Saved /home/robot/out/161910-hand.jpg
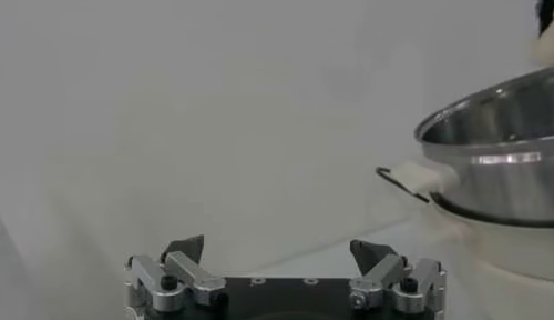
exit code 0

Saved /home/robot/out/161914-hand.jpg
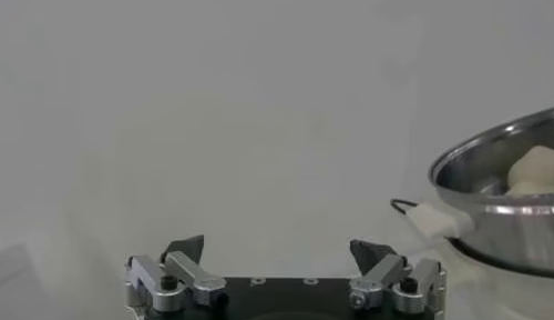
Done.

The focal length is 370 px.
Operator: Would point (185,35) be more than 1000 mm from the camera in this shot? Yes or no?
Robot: No
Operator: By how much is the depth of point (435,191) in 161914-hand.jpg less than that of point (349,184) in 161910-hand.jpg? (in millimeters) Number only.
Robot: 282
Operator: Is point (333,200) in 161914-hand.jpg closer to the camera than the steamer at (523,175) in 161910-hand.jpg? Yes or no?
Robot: No
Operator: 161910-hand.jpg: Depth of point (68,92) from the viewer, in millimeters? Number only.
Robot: 661
